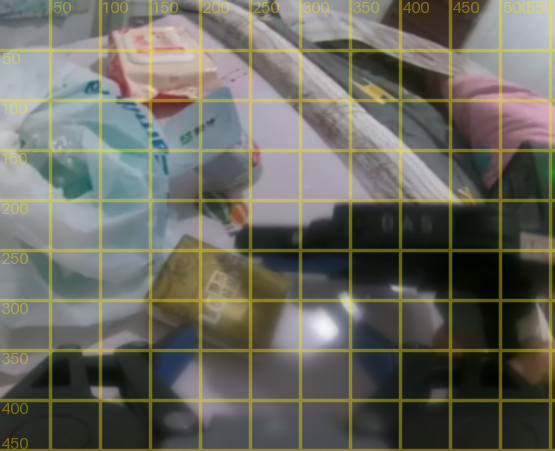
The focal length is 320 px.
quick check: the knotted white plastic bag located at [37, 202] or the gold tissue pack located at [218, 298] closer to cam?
It looks like the knotted white plastic bag is nearer.
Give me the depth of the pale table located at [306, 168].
Roughly 308 mm from the viewpoint.
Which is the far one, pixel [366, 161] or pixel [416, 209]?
It's pixel [366, 161].
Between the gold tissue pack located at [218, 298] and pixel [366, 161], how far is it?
approx 234 mm
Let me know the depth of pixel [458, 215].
Looks like 108 mm.
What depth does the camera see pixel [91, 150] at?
140 mm from the camera.
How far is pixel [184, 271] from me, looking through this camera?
It's roughly 175 mm from the lens.
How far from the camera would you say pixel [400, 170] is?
317 mm or so.
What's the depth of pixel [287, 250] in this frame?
The depth is 156 mm.
